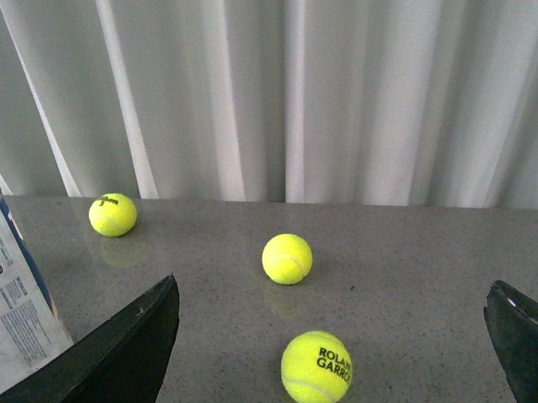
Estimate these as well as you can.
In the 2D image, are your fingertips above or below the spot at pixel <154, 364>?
above
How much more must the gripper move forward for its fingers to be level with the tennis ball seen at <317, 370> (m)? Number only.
0.133
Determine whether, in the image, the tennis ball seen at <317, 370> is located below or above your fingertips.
below
